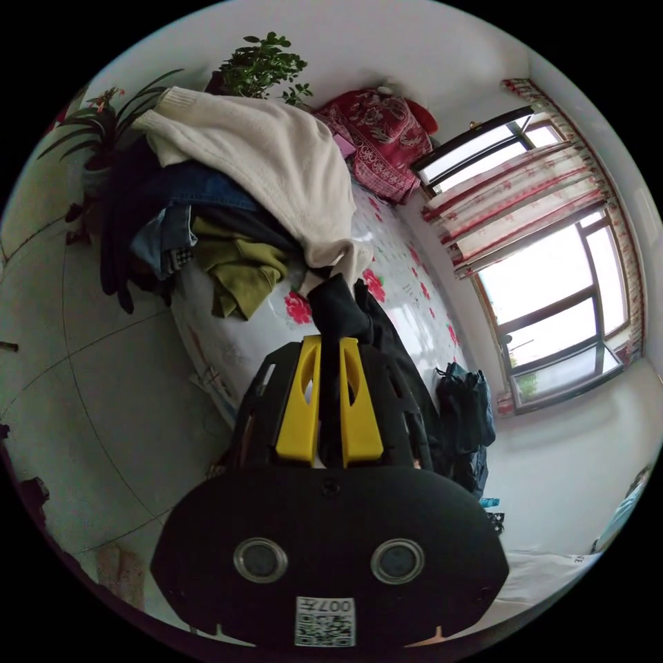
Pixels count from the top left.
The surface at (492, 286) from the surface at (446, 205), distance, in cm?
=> About 96.2cm
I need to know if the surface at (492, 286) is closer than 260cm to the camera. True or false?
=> True
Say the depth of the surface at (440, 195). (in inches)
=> About 57.0in
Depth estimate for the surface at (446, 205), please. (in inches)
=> About 56.4in
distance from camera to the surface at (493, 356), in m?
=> About 1.629m
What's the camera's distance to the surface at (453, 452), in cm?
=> About 78.2cm
